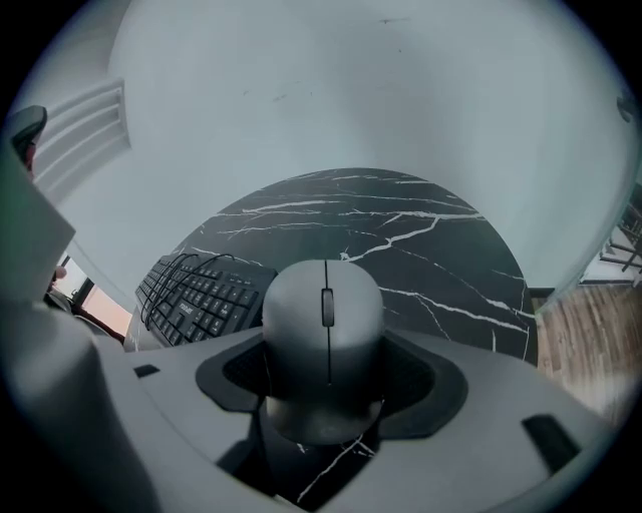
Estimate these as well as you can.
Q: Quick check: how far is the black keyboard seen at column 200, row 295 from the black marble table seen at column 431, row 240?
A: Around 30.9 centimeters.
Q: How far back from the lens is the black marble table seen at column 431, row 240?
A: Around 16.8 centimeters.
Q: What's the depth to the grey mouse seen at column 323, row 331?
A: Around 7.4 centimeters.
Q: How far is the black keyboard seen at column 200, row 295 from where the picture was taken?
A: Around 16.6 centimeters.
Q: depth of the spot at pixel column 294, row 296
A: Around 8.2 centimeters.
Q: Is the spot at pixel column 228, row 228 set back farther from the camera than the spot at pixel column 353, row 334?
A: Yes.
Q: What distance is the spot at pixel column 393, row 200 from the camera at?
A: Around 25.1 centimeters.
Q: From the camera's point of view, which is nearer: the spot at pixel column 298, row 321 or the spot at pixel column 196, row 309?
A: The spot at pixel column 298, row 321.
